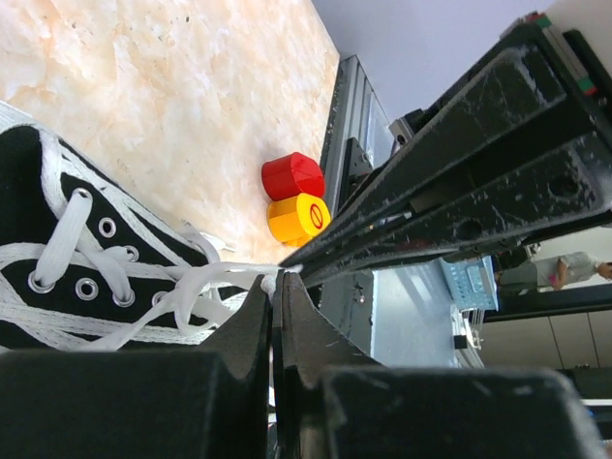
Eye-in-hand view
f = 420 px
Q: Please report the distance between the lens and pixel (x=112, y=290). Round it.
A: Around 6 in
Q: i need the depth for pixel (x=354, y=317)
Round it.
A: Around 19 in
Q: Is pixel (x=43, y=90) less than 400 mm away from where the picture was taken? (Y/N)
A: Y
